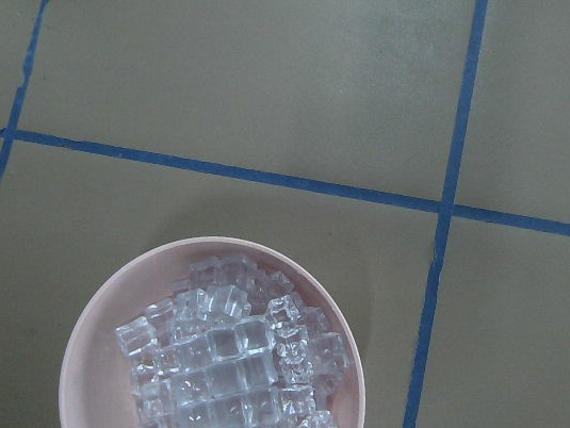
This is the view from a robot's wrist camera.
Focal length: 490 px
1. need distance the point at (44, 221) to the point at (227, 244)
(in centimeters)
21.9
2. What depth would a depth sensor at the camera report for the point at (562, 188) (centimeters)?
39.0
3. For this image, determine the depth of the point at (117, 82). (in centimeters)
46.1
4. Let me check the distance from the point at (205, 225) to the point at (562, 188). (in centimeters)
29.7
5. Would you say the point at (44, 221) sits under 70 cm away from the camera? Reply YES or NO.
YES
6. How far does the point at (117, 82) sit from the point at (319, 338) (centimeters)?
29.8
